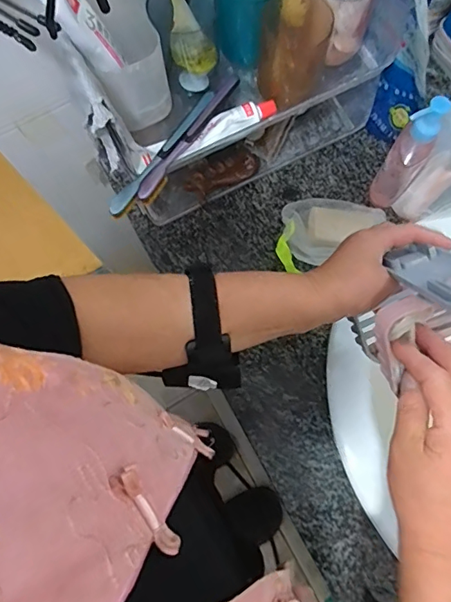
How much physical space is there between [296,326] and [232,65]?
0.327 m

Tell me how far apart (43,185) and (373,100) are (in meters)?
0.456

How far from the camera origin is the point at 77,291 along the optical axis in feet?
1.137

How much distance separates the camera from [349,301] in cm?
39.0

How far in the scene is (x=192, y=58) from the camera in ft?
1.530

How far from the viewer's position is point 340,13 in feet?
1.557

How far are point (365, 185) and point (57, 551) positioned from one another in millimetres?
568

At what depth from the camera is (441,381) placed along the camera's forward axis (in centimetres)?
32.4

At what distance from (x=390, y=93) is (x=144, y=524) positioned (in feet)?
1.876

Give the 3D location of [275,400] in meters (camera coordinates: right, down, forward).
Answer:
(0.059, 0.116, 0.574)

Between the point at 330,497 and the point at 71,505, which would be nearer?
the point at 71,505

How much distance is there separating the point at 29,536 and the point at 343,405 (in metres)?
0.448

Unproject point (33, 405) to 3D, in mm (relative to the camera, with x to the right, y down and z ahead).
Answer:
(-88, 47, 226)

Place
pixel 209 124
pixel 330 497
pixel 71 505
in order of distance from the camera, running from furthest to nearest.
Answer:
pixel 330 497
pixel 209 124
pixel 71 505

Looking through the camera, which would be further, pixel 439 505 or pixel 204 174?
pixel 204 174

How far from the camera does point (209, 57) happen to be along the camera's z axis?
48.5cm

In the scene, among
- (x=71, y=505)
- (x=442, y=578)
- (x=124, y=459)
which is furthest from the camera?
(x=442, y=578)

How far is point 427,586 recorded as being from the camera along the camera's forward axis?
0.299 m

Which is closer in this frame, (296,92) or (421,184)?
(296,92)

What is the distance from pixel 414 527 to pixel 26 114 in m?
0.548

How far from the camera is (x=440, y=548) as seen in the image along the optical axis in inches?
11.82

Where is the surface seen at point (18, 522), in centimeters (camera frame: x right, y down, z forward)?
(-7.2, 7.7, 17.7)

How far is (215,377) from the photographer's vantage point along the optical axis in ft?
1.405
